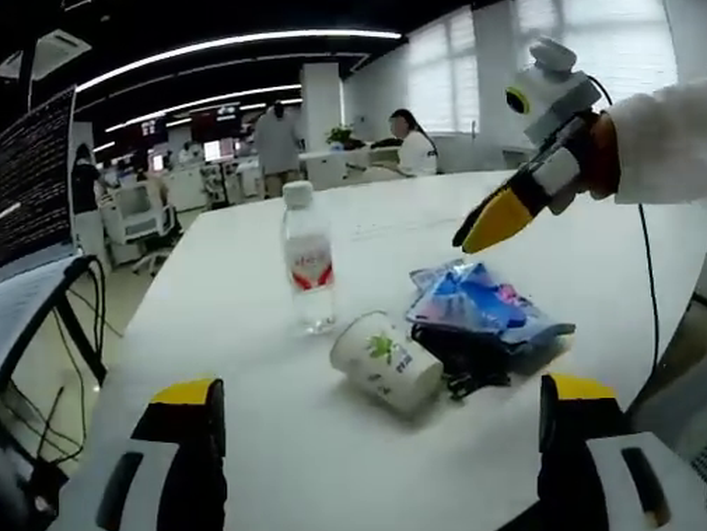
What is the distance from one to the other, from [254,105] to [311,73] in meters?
1.453

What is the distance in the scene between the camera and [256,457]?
207 mm

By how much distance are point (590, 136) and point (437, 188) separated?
955mm

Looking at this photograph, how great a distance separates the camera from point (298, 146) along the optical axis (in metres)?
2.965

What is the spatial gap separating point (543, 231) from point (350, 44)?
5844mm

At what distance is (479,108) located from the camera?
3115mm

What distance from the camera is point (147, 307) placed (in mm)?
447

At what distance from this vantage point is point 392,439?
21.7 cm

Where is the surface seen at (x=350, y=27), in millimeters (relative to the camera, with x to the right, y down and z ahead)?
(-152, -3844, 3672)

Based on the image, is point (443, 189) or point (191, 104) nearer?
point (443, 189)

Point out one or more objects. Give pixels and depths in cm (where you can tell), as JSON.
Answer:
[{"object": "large monitor", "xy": [24, 182]}, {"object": "white table", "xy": [345, 477], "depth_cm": 18.9}, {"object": "black cable", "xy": [464, 362]}, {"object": "paper cup", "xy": [387, 366], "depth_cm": 23.2}, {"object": "clear water bottle", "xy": [307, 259]}, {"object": "blue packet", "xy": [485, 306]}]

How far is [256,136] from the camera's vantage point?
2750 millimetres

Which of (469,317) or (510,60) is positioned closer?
(469,317)

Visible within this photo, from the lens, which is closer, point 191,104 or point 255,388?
point 255,388

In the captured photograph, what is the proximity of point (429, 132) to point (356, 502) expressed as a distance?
486.2cm

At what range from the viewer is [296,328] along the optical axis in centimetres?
37.5

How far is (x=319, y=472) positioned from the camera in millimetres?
194

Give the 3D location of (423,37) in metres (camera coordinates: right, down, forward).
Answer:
(1.040, -3.672, 3.630)
